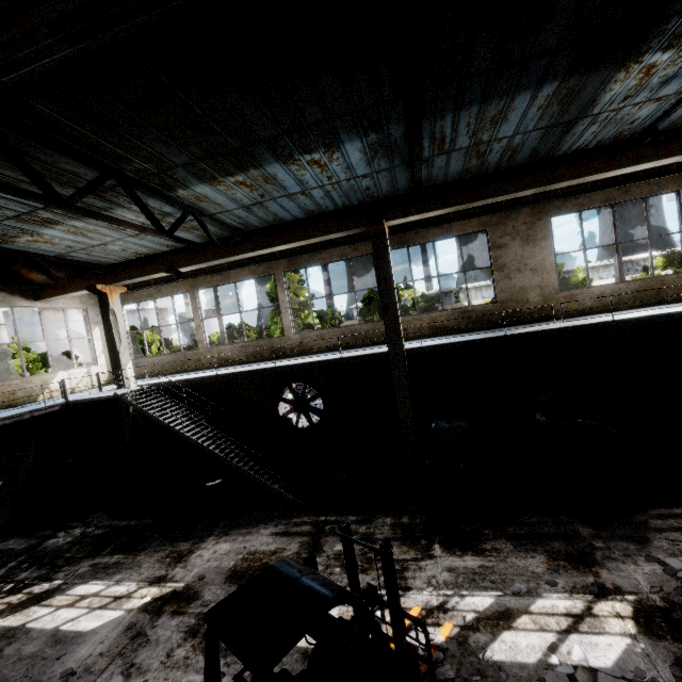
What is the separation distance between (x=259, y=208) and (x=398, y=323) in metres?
6.40

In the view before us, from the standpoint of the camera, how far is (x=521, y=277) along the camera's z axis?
11906 mm

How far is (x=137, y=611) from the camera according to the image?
6.95m

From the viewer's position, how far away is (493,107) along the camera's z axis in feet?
26.4

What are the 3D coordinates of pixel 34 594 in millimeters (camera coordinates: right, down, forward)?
(-7195, 5943, 8008)

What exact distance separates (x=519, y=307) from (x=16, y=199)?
15.3 meters

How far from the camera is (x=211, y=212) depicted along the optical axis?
38.1 ft

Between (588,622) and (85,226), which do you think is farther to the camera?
(85,226)

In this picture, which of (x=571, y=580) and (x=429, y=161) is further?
(x=429, y=161)

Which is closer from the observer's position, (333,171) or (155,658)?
(155,658)

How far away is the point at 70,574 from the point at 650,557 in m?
12.8

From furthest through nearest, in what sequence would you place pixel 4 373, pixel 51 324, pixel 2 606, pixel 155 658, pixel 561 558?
pixel 51 324 > pixel 4 373 > pixel 2 606 > pixel 561 558 > pixel 155 658

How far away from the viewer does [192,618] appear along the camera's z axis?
21.4 ft

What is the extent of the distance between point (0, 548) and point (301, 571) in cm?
1239

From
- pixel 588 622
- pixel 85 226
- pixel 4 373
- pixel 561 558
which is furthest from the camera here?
pixel 4 373

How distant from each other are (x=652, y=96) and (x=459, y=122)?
5.03 m

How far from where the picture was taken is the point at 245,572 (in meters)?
7.58

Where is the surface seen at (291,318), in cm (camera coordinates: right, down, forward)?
(-204, -94, 1401)

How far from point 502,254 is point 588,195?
3.14m

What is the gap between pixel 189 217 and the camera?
11773mm

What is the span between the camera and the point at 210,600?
6895mm

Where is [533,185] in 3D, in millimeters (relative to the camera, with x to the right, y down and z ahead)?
(5015, -4042, 8891)

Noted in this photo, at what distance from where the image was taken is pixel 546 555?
6688mm
